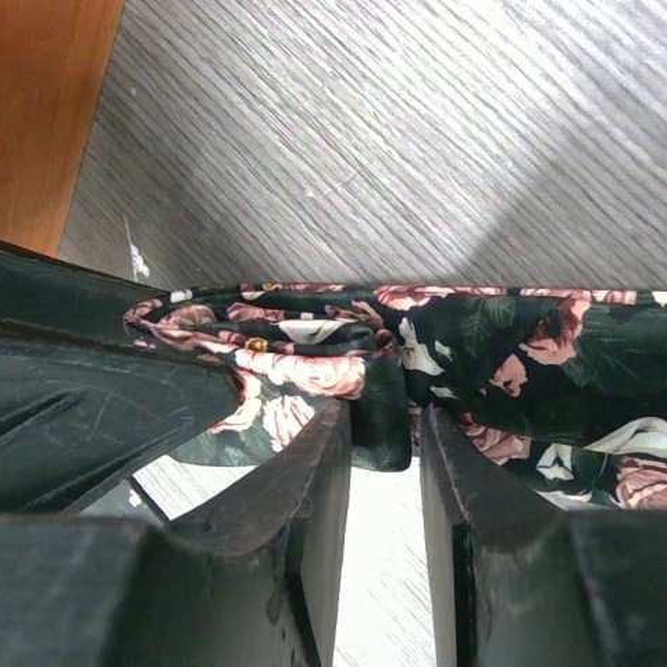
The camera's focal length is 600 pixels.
Q1. left or right to line up w/ the fabric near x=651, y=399?
A1. Right

Q2. What's the depth of the fabric in this frame? Measure in cm. Write numbers in words.
A2. Eleven centimetres

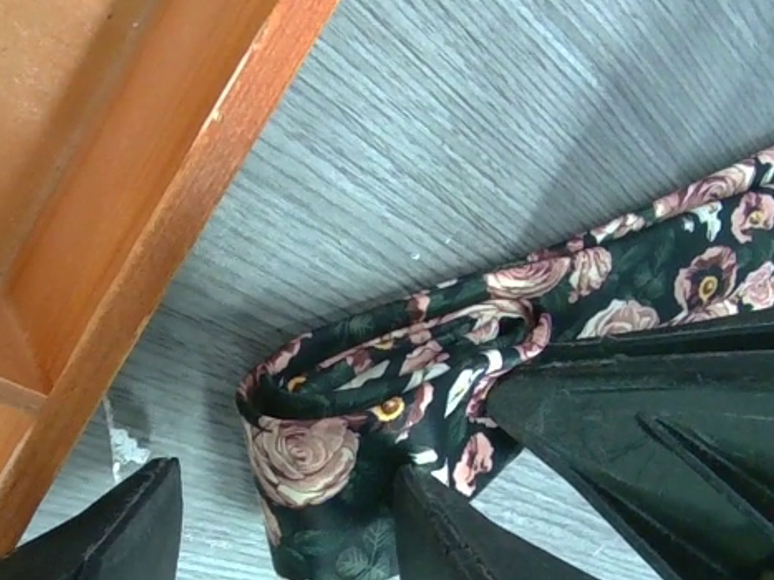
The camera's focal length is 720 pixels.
Q3. left or right to line up w/ the fabric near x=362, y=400?
A3. Right

Q4. What's the depth of the fabric in this frame? Measure in cm. Write numbers in words.
A4. Fifteen centimetres

